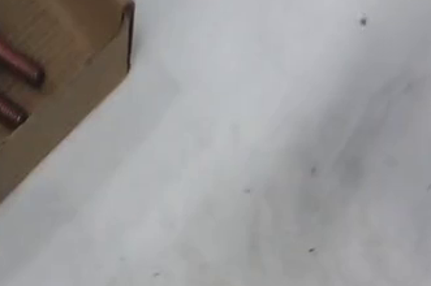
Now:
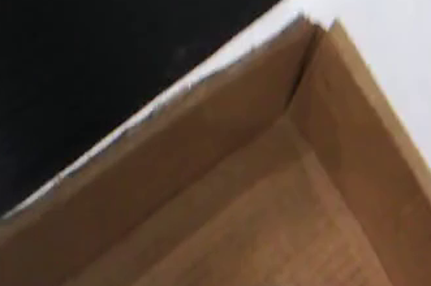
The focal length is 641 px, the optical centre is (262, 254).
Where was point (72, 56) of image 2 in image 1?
out of view
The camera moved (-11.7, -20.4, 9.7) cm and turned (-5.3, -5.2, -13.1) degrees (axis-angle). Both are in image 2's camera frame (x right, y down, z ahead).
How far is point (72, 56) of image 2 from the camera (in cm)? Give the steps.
Match in image 1: out of view, so can't triangulate
Depth by eye ≈ 22.4 cm
